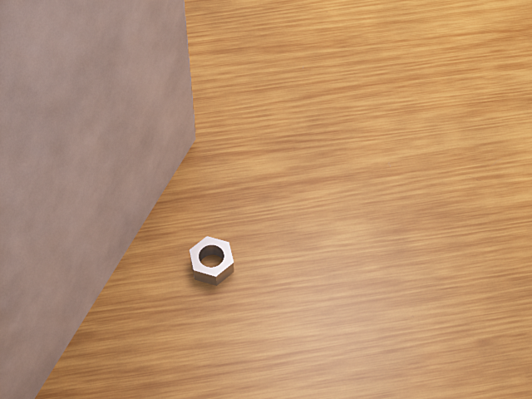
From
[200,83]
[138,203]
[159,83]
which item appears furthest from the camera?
[200,83]

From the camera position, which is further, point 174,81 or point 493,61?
point 493,61

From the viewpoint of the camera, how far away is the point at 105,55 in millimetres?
562

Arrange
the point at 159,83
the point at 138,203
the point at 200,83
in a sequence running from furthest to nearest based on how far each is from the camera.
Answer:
1. the point at 200,83
2. the point at 138,203
3. the point at 159,83

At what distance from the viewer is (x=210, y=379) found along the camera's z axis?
0.68 m

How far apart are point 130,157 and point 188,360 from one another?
6.31 inches

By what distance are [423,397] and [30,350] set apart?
28.9cm

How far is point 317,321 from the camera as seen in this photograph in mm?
703

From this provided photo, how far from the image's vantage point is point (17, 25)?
455mm

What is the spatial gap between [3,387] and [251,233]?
9.30 inches

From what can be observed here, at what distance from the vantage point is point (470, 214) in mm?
756

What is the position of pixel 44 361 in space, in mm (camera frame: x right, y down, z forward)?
(-162, 118, 657)

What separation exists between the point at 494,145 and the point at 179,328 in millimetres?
322

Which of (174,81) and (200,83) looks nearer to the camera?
(174,81)

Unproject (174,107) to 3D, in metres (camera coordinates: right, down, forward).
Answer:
(-0.072, -0.073, 0.714)

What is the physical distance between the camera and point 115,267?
725mm

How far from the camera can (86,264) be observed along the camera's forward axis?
0.66 m

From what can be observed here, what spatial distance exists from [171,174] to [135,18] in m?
0.21

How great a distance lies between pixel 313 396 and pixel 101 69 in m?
0.29

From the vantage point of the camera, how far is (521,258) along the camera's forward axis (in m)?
0.73

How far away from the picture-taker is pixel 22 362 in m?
0.62

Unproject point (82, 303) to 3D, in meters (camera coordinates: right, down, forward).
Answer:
(-0.140, 0.080, 0.686)
